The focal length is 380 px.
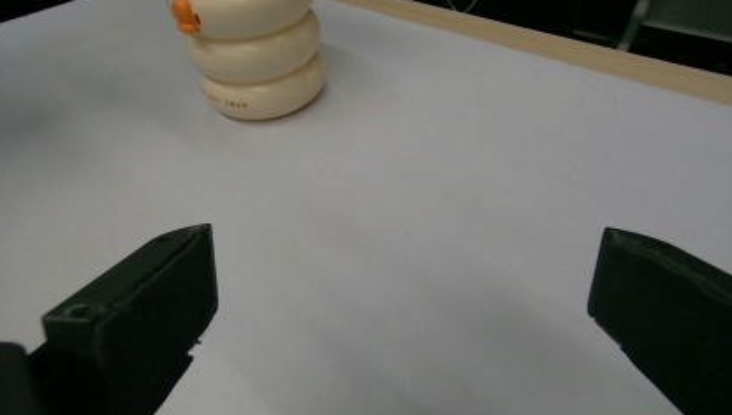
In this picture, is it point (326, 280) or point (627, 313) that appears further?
point (326, 280)

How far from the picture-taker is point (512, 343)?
17.3 cm

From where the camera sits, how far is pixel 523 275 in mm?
196

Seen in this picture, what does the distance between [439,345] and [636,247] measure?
0.117 meters

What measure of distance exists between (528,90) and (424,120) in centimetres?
9.5

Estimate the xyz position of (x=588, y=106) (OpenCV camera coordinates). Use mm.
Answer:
(170, -77, 291)

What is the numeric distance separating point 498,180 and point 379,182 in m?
0.076

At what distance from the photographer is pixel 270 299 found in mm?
199

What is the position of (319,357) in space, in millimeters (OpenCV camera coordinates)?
(-22, 70, 177)

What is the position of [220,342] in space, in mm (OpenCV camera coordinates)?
(-71, 66, 185)

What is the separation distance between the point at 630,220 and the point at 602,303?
0.164 m

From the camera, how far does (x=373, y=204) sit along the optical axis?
0.237 m

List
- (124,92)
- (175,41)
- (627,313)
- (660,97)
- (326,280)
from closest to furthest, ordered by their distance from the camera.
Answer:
(627,313) → (326,280) → (660,97) → (124,92) → (175,41)

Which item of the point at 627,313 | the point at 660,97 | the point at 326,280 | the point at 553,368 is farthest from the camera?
the point at 660,97

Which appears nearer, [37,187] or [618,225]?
[618,225]

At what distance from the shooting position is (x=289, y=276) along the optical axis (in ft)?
0.679

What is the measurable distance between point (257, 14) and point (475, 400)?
0.250 m

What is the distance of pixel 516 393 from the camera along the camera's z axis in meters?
0.159

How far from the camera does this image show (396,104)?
30.9 cm

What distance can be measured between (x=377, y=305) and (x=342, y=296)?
1.9 centimetres

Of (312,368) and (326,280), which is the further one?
(326,280)

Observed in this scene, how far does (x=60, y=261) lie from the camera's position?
0.739 feet

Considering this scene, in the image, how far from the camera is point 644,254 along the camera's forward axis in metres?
0.073
